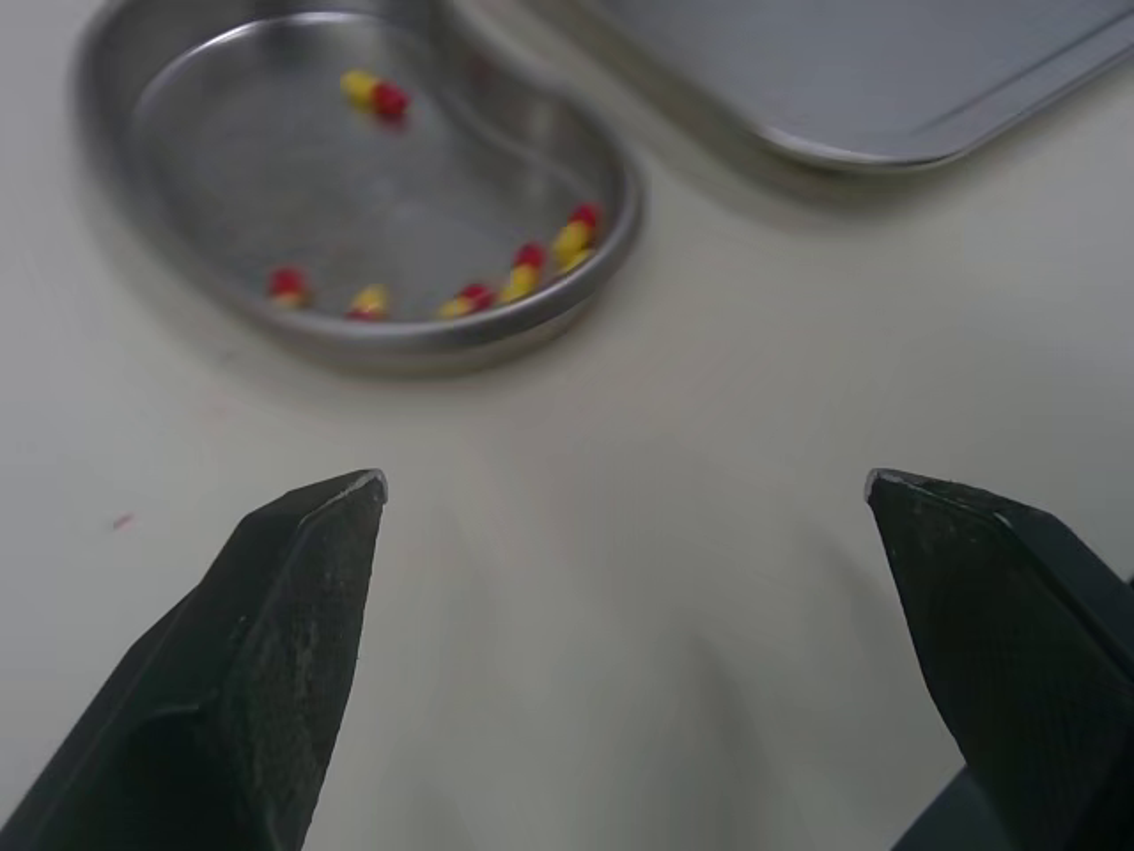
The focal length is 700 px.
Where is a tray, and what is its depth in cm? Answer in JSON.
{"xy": [225, 137], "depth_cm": 20.3}
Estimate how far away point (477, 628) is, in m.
0.135
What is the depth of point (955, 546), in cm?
8.1
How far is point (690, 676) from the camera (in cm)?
13.7
